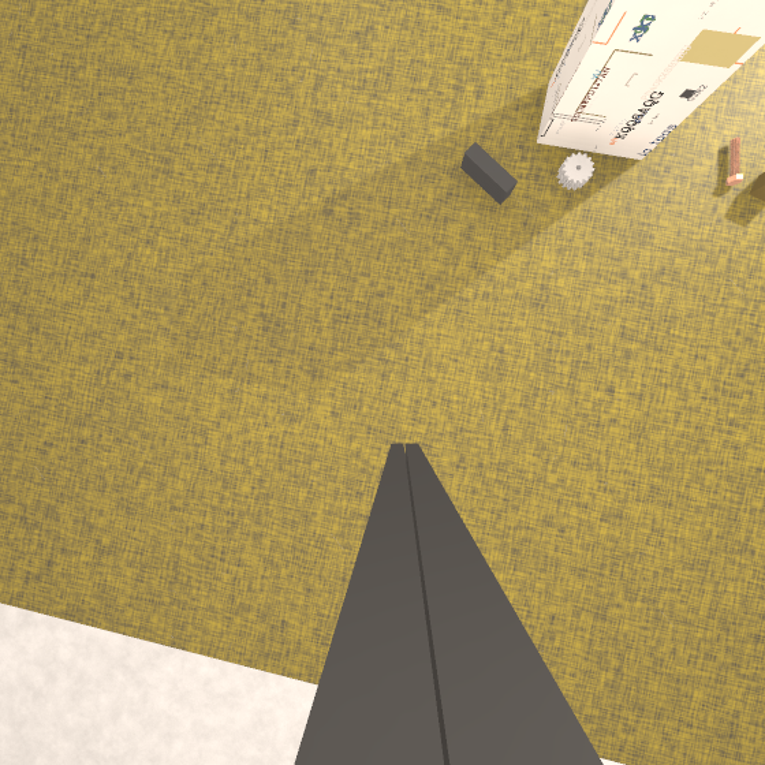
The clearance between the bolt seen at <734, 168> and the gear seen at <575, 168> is 5.8 inches.
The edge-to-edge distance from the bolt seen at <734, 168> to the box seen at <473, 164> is 9.2 inches.
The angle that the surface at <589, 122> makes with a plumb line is 0°.
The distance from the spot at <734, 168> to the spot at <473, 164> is 11.3 inches.
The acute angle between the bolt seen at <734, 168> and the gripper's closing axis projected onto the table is 87°.
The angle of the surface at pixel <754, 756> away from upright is 90°.
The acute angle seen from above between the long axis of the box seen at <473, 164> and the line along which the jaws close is 46°.
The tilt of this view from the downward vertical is 3°.
